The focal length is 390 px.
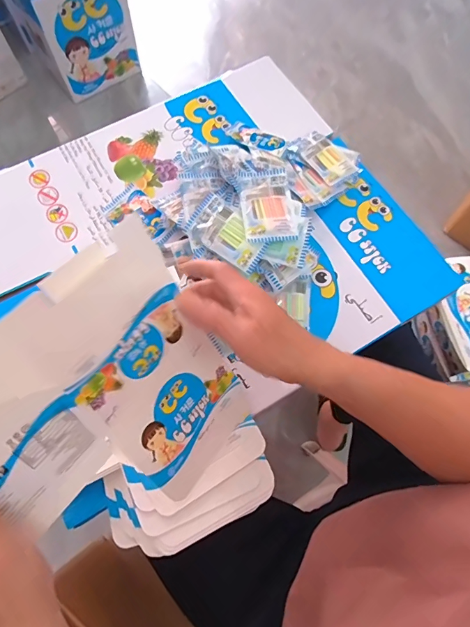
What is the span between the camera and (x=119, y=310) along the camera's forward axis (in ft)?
1.111

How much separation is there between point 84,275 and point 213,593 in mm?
405

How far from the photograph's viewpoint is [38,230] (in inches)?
21.45

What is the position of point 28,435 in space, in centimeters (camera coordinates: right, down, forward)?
(-15.4, 9.0, 29.0)

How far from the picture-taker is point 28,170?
0.576 metres

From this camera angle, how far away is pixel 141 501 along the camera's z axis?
42.5cm

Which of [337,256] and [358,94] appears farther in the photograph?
[358,94]

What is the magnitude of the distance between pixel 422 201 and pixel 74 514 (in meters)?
1.315

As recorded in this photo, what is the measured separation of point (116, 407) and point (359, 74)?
1.532 meters

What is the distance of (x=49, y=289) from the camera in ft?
0.963

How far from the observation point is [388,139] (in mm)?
1362

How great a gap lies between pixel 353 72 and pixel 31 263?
139.3 centimetres

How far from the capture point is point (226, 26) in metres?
1.567

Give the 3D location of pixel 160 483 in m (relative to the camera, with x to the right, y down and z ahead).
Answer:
(-0.074, 0.166, 0.388)

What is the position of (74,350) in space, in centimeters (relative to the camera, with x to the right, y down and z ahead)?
(-12.7, 2.9, 30.6)

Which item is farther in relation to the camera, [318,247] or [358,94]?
[358,94]

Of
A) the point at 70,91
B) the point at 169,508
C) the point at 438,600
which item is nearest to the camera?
the point at 438,600

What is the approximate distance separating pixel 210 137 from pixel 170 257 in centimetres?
23.1

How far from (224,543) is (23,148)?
1405 millimetres

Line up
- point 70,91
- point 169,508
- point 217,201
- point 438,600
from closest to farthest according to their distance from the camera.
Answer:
point 438,600 < point 169,508 < point 217,201 < point 70,91

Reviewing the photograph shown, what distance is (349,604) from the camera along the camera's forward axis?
31.7cm

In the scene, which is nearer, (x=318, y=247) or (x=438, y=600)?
(x=438, y=600)

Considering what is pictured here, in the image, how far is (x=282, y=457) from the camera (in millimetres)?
1052
